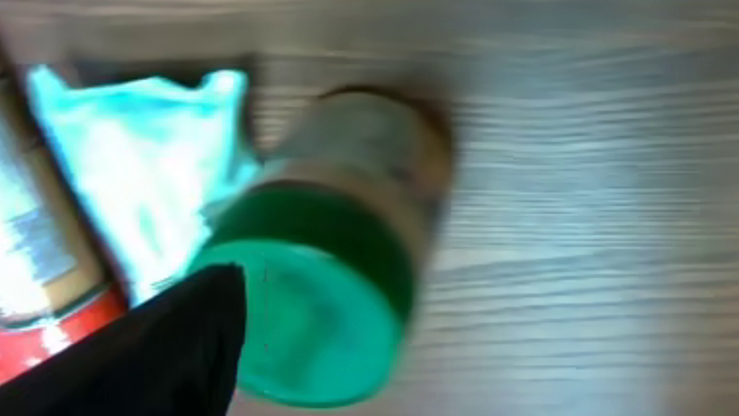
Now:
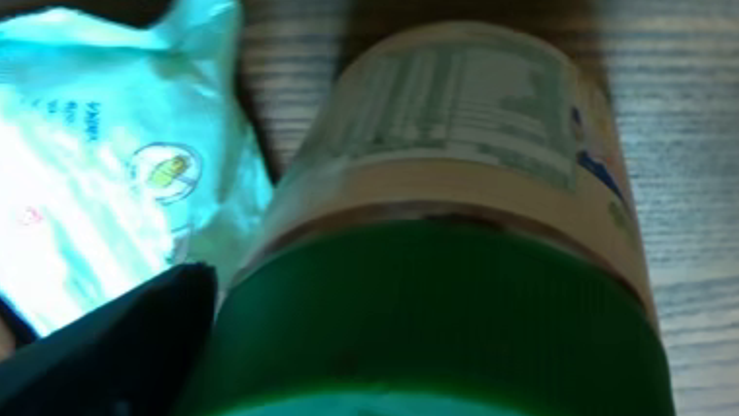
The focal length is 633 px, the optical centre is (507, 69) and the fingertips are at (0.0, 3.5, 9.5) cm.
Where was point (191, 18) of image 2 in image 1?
[220, 87]
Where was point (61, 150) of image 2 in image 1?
[148, 151]
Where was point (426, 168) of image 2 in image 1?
[316, 166]
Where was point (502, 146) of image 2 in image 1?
[351, 161]
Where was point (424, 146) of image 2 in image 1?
[319, 157]
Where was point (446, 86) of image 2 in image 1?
[339, 129]
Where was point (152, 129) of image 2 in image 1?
[195, 143]
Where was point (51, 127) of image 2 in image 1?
[144, 139]
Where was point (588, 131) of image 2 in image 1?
[412, 157]
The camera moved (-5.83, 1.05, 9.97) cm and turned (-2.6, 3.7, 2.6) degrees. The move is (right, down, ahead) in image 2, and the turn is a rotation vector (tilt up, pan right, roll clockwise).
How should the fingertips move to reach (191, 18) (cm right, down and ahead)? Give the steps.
In image 1: (220, 87)
Lens distortion: small
With the camera's turn undone = (220, 87) rotated by (2.6, -3.7, -2.6) degrees = (170, 73)
Disparity in y = 73 - 18 = 55 px
Pixels from centre = 73 - 69 = 4 px
Depth = (focal length * move down - pixels from centre * move ahead) / disparity = (633 * 1.05 - 4 * 9.97) / 55 = (664.65 - 39.88) / 55 = 624.77 / 55 = 11.4 cm
Right of the camera = (x - centre x) * depth / focal length = (191 - 507) * 11.4 / 633 = -5.7 cm
Down from the camera = (y - centre y) * depth / focal length = (18 - 69) * 11.4 / 633 = -0.9 cm
From the fingertips = (right, down, depth) - fingertips = (-5.7, -0.9, 11.4) - (0.0, 3.5, 9.5) = (-5.7, -4.4, 1.9) cm
Between the fingers? no
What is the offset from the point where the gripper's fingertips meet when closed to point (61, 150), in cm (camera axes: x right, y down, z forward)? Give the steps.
In image 1: (148, 151)
Lens distortion: small
With the camera's turn undone = (148, 151) rotated by (2.6, -3.7, -2.6) degrees = (98, 142)
Disparity in x = 98 - 61 = 37 px
Pixels from centre = 98 - 507 = -409 px
Depth = (focal length * move right - pixels from centre * move ahead) / disparity = (633 * (-5.83) - (-409) * 9.97) / 37 = (-3690.39 - (-4077.73)) / 37 = 387.34 / 37 = 10.5 cm
Right of the camera = (x - centre x) * depth / focal length = (61 - 507) * 10.5 / 633 = -7.4 cm
Down from the camera = (y - centre y) * depth / focal length = (150 - 69) * 10.5 / 633 = 1.3 cm
From the fingertips = (right, down, depth) - fingertips = (-7.4, 1.3, 10.5) - (0.0, 3.5, 9.5) = (-7.4, -2.2, 1.0) cm
Between the fingers? no
